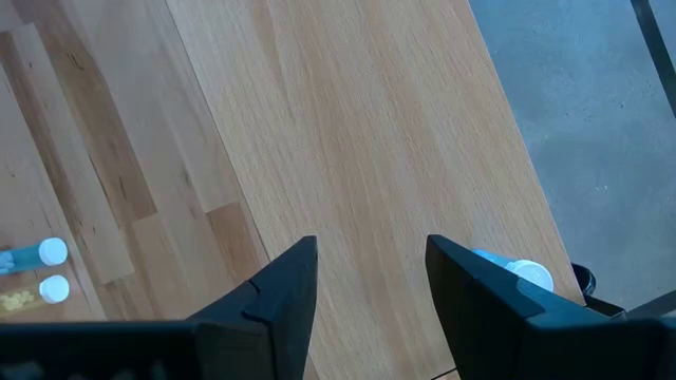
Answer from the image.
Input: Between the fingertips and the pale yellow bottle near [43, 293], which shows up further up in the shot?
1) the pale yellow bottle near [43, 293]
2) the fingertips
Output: 2) the fingertips
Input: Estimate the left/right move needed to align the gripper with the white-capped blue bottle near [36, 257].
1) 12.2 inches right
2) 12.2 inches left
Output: 2) 12.2 inches left
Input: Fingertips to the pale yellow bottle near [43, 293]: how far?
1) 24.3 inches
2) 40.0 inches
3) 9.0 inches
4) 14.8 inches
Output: 4) 14.8 inches
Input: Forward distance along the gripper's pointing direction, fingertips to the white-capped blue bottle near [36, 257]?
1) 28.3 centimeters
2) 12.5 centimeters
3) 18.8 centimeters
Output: 3) 18.8 centimeters
